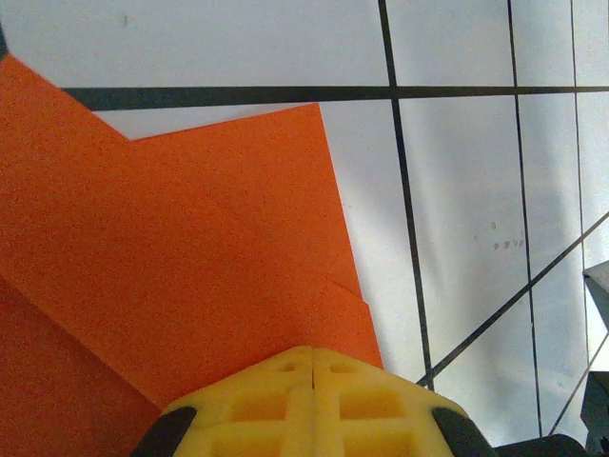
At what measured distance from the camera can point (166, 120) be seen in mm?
74

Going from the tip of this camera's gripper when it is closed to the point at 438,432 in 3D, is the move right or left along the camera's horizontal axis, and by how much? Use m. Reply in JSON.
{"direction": "right", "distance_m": 0.019}

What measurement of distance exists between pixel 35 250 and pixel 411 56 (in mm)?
120

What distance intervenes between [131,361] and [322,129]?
69 mm

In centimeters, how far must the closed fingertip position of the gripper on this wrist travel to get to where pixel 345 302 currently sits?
2.0

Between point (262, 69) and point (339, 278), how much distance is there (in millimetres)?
56

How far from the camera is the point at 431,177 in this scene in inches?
5.29

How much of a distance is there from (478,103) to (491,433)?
0.149m

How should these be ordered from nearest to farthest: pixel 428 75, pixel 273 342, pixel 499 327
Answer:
pixel 273 342 < pixel 428 75 < pixel 499 327

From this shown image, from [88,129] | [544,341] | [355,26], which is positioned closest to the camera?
[88,129]

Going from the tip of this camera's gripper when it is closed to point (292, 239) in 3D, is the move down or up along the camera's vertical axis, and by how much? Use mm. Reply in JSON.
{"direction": "up", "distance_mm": 32}

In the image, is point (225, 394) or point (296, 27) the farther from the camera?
point (296, 27)

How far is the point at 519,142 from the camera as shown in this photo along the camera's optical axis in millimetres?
185

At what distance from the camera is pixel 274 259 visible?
0.084 metres

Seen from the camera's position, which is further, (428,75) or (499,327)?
(499,327)

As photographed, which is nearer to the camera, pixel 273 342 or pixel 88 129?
pixel 88 129

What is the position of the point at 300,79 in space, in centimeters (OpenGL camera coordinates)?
(-0.1, 3.8, -9.5)

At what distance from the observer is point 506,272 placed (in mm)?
178

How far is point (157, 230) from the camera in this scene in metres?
0.068

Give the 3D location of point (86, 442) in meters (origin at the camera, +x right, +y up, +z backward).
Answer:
(-0.037, -0.036, -0.063)

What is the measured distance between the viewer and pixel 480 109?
0.158 meters

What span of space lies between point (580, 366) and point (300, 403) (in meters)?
0.288

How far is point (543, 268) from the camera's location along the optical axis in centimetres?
21.2

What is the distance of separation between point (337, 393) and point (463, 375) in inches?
4.23

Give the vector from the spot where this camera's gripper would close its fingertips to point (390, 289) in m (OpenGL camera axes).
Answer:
(0.027, 0.015, -0.027)

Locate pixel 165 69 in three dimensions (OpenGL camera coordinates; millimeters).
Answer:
(-27, 31, -73)

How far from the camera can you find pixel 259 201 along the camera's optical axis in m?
0.085
